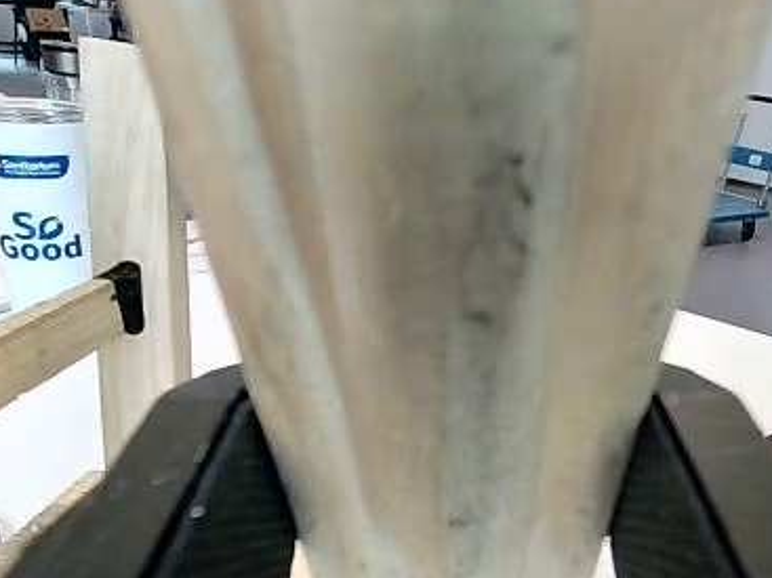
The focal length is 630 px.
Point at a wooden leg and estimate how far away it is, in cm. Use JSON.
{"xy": [137, 209], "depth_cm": 25.7}
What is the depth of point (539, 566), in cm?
8.1
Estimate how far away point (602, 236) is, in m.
0.058
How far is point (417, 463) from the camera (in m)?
0.069
